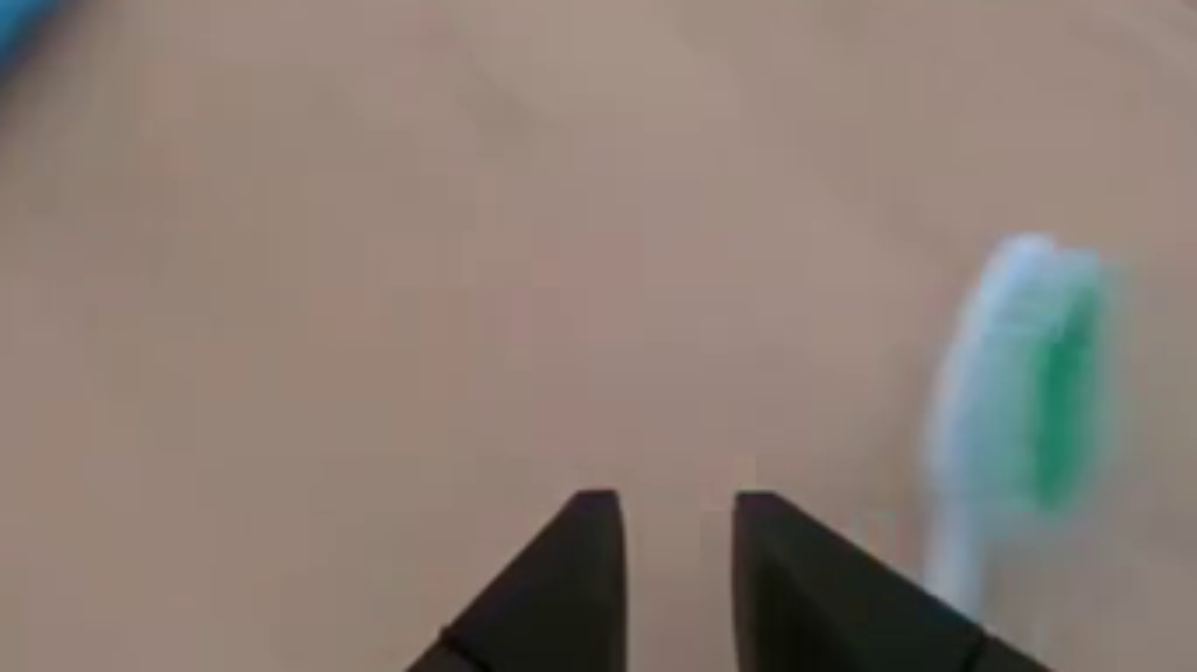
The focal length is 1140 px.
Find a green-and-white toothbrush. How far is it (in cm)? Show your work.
Location: (1006, 411)
Edge pixels: (930, 410), (1101, 448)
Span in the image = √((1101 - 930)² + (448 - 410)²) = 175 px
Physical span ≈ 2.0 cm
Depth = focal length · physical span / span in the image = 1140 · 2.0 / 175 = 13.0 cm
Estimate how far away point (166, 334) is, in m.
0.16
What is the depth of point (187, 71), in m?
0.17
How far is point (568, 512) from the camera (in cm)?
9.9
